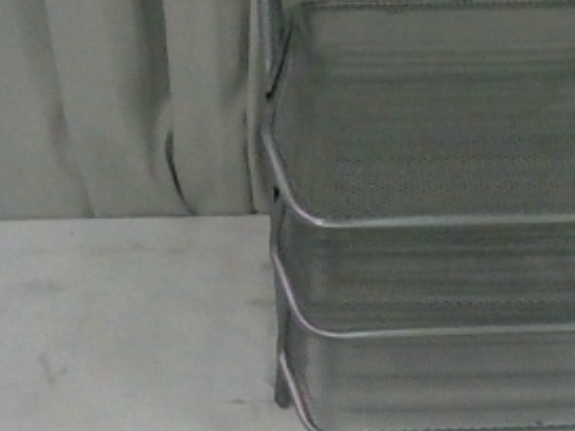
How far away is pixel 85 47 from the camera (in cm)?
66.8

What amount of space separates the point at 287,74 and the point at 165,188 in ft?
0.787

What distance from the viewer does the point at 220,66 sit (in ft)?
2.183

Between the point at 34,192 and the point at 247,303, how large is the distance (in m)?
0.233

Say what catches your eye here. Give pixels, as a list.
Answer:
- rack [508, 196]

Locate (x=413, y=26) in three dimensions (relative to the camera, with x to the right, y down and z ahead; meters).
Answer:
(0.103, -0.153, 0.690)

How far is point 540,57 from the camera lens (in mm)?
690

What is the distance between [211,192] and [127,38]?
145 millimetres

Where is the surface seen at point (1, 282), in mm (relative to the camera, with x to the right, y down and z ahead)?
(-230, 55, 690)

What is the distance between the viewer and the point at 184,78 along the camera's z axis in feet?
2.204

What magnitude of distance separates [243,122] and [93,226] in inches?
7.06

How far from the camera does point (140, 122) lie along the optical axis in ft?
2.298

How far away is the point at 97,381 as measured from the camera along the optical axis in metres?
0.567

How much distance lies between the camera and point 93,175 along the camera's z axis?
2.388ft

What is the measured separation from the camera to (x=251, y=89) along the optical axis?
26.97 inches
